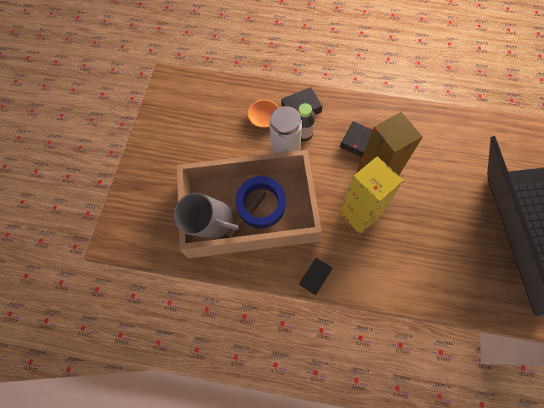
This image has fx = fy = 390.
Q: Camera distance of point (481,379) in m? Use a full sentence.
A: From the look of it, point (481,379) is 1.480 m from the camera.
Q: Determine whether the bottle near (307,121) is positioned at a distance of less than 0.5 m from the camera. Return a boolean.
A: False
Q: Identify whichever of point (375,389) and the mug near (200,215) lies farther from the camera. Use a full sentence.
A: Of point (375,389) and the mug near (200,215), the one with the larger depth is point (375,389).
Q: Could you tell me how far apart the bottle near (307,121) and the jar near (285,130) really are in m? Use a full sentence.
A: The jar near (285,130) lies at a distance from the bottle near (307,121) of about 0.111 m.
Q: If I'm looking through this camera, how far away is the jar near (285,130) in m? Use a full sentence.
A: From where the picture was taken, the jar near (285,130) is about 0.832 m away.
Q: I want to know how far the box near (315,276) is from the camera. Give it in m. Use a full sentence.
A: Looking through the camera, the box near (315,276) is about 0.841 m away.
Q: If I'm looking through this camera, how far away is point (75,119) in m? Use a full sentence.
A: Seen from the camera, point (75,119) lies at a depth of 1.980 m.
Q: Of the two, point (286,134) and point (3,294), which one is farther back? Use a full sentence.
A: Of point (286,134) and point (3,294), the one with the larger depth is point (3,294).
